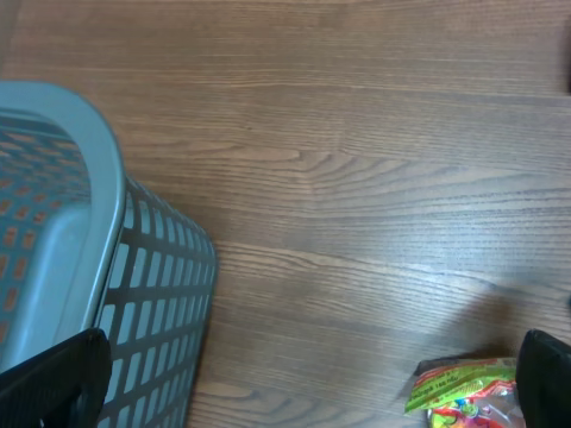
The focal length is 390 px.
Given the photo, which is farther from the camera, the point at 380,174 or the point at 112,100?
the point at 112,100

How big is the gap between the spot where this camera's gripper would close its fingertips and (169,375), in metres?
0.312

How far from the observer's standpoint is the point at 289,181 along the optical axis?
477 mm

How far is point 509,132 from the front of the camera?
16.98 inches

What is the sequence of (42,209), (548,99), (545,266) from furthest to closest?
1. (42,209)
2. (548,99)
3. (545,266)

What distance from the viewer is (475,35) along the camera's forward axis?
0.462m

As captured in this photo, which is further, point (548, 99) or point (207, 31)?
point (207, 31)

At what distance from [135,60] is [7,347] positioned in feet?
1.332

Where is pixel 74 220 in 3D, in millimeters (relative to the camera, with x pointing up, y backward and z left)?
(-8, -512, 271)

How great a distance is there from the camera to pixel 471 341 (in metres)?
0.400

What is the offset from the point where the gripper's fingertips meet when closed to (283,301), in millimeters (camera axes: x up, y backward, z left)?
(-68, -355, 6)

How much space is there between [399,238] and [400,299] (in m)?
0.068

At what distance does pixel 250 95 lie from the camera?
20.11 inches

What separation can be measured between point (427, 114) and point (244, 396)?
0.394m

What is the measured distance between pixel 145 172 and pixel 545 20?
1.759 feet

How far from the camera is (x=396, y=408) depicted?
40.4cm

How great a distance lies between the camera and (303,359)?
0.433m

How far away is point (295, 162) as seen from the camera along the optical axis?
1.573ft

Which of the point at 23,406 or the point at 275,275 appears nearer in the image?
the point at 23,406

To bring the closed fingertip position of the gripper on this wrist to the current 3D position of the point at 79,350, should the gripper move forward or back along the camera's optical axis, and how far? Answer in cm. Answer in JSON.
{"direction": "back", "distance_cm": 1.8}

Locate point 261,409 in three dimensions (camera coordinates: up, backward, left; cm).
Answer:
(-22.0, -43.4, 2.7)

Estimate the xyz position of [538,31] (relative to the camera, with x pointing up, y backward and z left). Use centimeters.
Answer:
(22.2, -44.6, -30.6)

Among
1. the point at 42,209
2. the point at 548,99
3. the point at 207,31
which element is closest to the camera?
the point at 548,99

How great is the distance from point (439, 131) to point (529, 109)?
4.16 inches

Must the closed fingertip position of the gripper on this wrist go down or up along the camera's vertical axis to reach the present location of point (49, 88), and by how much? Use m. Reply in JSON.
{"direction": "up", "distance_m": 0.103}

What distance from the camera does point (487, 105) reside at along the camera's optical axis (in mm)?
443

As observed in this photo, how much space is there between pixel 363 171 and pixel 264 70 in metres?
0.192
